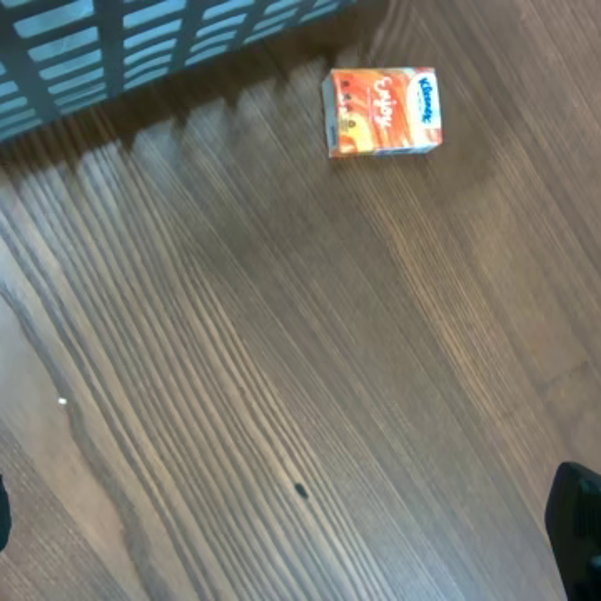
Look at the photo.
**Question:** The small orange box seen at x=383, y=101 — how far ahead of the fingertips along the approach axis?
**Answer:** 297 mm

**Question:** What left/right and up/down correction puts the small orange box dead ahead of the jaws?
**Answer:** 67 mm to the right, 35 mm up

